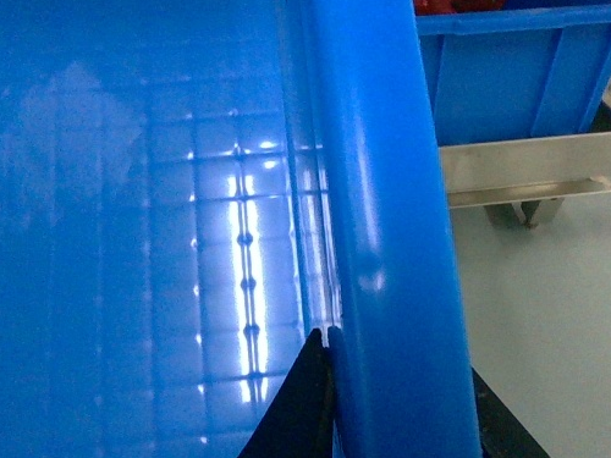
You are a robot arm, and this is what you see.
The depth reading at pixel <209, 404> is 8.0 inches.
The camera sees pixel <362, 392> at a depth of 2.6 inches.
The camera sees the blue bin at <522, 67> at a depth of 22.0 inches.
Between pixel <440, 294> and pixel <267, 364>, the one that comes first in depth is pixel <440, 294>.
